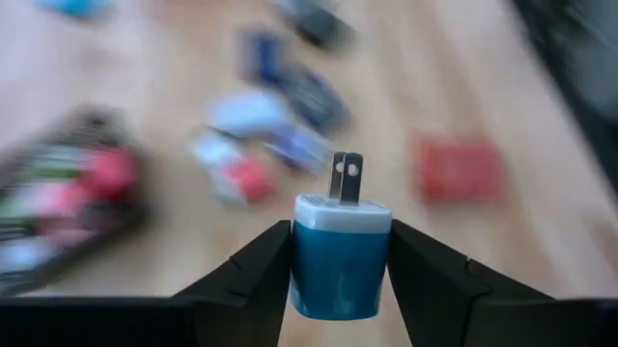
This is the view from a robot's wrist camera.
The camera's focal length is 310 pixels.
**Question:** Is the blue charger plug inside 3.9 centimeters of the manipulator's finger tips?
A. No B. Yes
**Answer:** B. Yes

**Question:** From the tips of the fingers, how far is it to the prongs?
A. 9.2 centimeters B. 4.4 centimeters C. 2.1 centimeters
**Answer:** C. 2.1 centimeters

